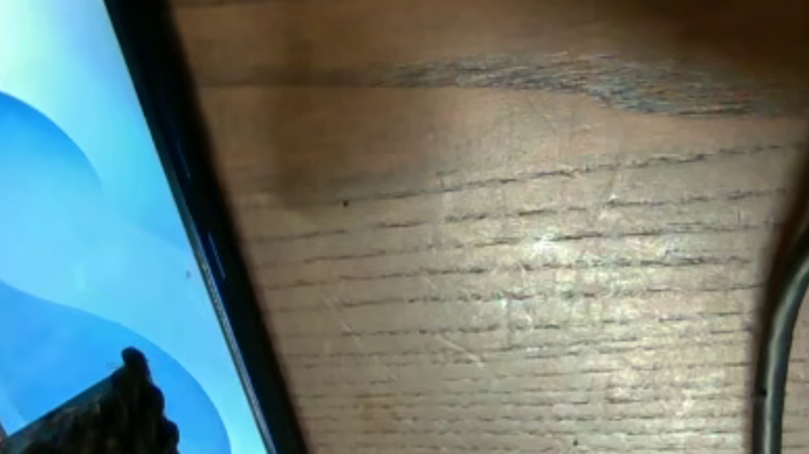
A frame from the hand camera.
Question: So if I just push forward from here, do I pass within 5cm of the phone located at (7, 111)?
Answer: no

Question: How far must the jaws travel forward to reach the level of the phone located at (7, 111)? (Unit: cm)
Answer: 3.4

